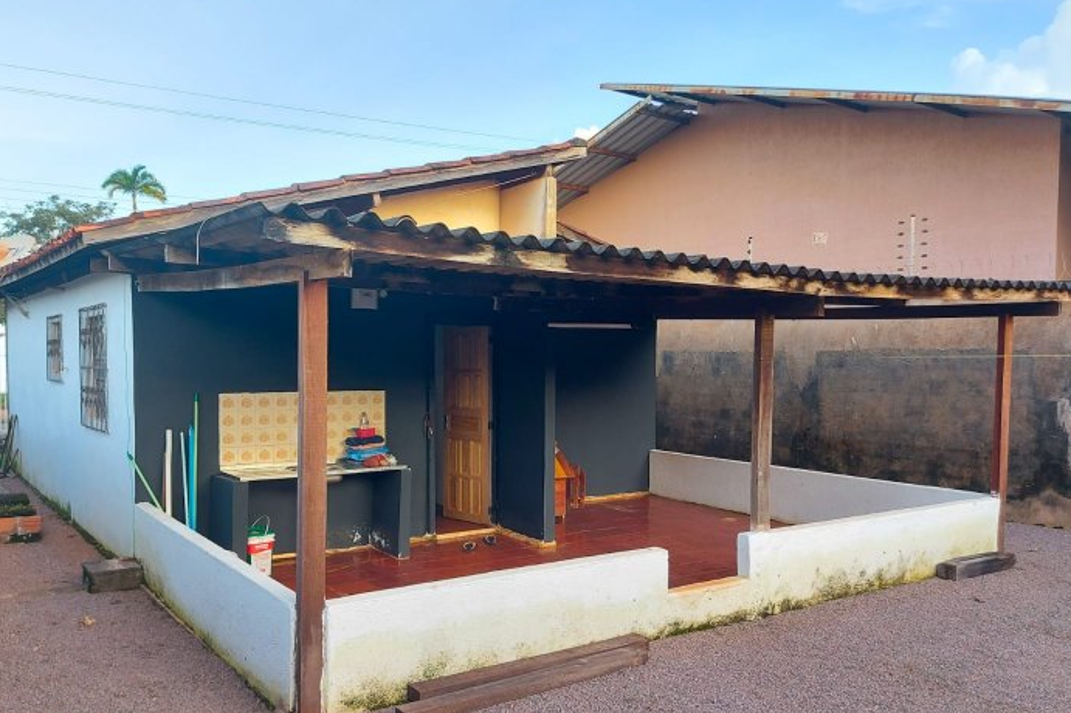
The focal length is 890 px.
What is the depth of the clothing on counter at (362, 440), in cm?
734.4
